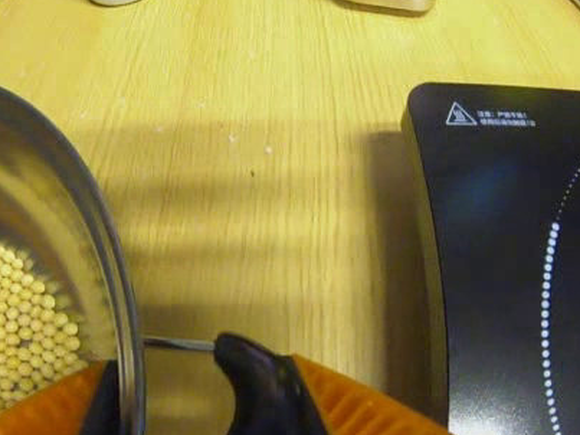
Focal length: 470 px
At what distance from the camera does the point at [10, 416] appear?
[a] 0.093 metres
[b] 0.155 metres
a
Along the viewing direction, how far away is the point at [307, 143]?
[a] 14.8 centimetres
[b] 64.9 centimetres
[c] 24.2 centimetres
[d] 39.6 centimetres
c
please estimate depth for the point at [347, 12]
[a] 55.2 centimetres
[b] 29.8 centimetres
b
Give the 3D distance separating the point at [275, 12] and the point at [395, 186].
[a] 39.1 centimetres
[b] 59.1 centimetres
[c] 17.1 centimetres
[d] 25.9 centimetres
c
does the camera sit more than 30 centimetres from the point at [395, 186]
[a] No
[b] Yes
a
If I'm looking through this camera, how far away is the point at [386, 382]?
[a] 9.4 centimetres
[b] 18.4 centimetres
b
